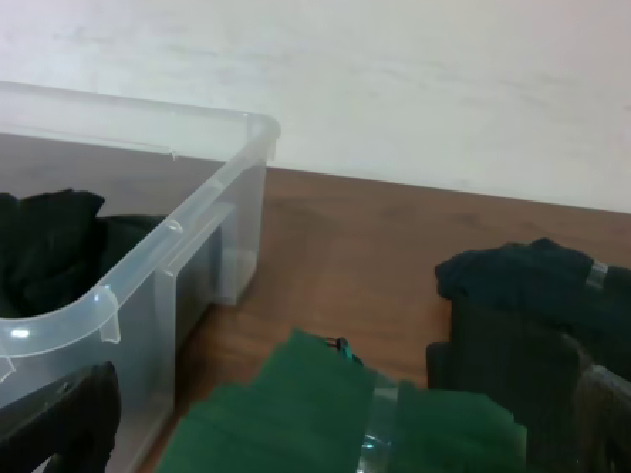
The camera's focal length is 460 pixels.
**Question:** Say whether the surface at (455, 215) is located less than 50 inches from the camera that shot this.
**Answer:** yes

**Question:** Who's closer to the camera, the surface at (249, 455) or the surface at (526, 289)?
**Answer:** The surface at (249, 455) is nearer.

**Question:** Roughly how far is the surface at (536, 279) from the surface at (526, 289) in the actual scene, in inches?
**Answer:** My estimate is 0.7 inches.

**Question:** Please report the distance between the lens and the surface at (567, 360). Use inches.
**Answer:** I'd say 11.2 inches.

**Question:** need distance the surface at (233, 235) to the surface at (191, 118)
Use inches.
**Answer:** I get 4.5 inches.

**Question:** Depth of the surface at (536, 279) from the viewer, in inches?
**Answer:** Looks like 14.3 inches.

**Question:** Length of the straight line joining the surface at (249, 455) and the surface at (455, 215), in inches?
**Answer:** That's roughly 16.0 inches.

